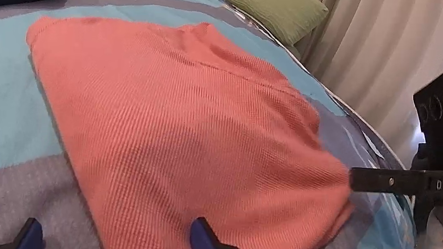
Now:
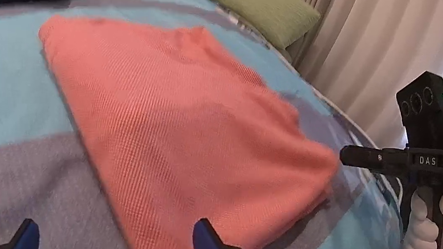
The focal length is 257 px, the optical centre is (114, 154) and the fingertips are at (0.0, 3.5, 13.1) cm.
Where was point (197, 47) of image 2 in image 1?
[203, 45]
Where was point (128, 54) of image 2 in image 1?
[125, 59]
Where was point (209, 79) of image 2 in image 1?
[215, 82]
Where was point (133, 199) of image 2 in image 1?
[128, 241]
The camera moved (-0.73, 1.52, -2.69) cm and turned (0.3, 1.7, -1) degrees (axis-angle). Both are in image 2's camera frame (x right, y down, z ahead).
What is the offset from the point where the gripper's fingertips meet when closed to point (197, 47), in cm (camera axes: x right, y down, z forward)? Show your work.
In image 1: (203, 45)
Lens distortion: too large to triangulate
Depth ~ 25.1 cm
Right of the camera ~ 9.0 cm
Down from the camera ~ -11.6 cm
From the fingertips = (right, down, depth) - fingertips = (9.0, -11.6, 25.1) - (0.0, 3.5, 13.1) = (9.0, -15.1, 12.0) cm
Between the fingers? no
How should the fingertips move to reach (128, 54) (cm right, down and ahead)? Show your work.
In image 1: (125, 59)
Lens distortion: small
Without the rotation = (125, 59) rotated by (-0.3, -1.7, 1) degrees = (119, 61)
Shift in x = 119 - 128 = -9 px, too small to triangulate
Depth ~ 19.9 cm
Right of the camera ~ 1.1 cm
Down from the camera ~ -8.2 cm
From the fingertips = (right, down, depth) - fingertips = (1.1, -8.2, 19.9) - (0.0, 3.5, 13.1) = (1.1, -11.7, 6.8) cm
Between the fingers? no
